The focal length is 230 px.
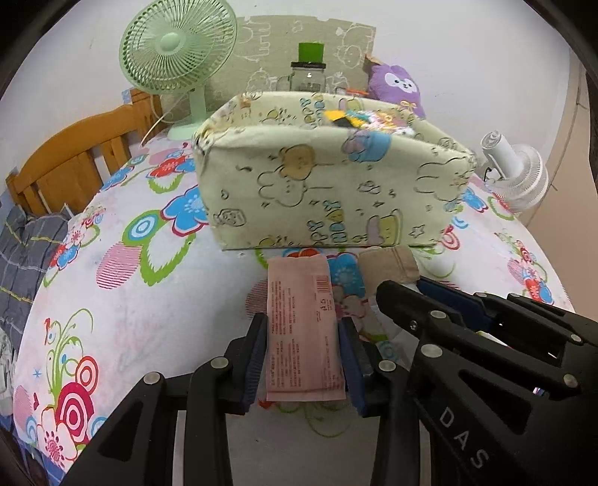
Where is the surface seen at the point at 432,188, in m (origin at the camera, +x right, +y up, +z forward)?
(0.094, 0.052, 0.141)

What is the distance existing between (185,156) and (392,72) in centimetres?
51.9

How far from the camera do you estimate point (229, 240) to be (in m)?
0.169

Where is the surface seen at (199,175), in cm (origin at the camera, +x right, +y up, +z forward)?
(-6.0, 5.1, 12.0)

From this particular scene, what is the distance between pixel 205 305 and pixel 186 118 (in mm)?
501

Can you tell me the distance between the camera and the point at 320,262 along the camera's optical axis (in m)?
0.146

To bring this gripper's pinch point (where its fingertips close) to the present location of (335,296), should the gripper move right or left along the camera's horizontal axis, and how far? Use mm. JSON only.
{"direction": "right", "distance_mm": 24}

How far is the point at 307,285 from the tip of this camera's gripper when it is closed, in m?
0.021

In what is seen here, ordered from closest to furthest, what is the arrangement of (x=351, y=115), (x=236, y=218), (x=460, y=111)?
(x=236, y=218) < (x=351, y=115) < (x=460, y=111)

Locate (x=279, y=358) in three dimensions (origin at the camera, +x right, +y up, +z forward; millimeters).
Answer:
(-11, -49, 108)

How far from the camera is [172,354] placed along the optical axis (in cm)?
12.3

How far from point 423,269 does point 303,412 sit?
0.145 metres

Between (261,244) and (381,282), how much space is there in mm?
92

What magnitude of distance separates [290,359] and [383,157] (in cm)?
12.4

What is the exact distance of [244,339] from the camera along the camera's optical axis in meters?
0.092

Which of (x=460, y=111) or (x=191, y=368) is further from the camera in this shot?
(x=460, y=111)

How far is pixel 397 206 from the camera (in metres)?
0.152

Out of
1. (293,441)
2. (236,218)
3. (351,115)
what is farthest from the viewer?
(351,115)

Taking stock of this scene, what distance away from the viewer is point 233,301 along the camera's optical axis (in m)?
0.152

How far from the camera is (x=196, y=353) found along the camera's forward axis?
0.126m

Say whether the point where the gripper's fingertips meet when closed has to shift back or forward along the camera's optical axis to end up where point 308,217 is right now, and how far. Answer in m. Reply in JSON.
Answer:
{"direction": "forward", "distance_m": 0.025}

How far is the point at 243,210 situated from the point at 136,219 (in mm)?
164

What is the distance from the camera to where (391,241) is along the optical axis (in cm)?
18.0

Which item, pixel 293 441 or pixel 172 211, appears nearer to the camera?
pixel 293 441

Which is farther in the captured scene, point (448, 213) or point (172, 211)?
point (172, 211)

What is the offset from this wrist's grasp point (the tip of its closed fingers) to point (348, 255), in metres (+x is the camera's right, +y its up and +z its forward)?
(0.037, 0.040, 0.051)

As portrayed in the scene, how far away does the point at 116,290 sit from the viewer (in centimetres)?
14.9
